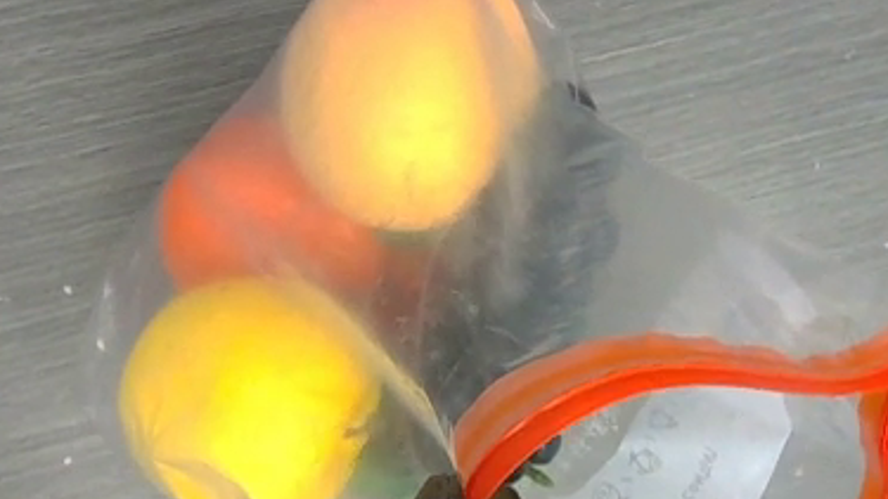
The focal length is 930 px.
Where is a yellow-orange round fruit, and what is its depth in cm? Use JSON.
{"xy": [410, 62], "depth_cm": 36.5}
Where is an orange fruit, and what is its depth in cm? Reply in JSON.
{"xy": [242, 211], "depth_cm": 36.3}
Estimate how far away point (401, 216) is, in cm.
37.0
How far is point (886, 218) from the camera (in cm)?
41.8
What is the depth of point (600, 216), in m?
0.402
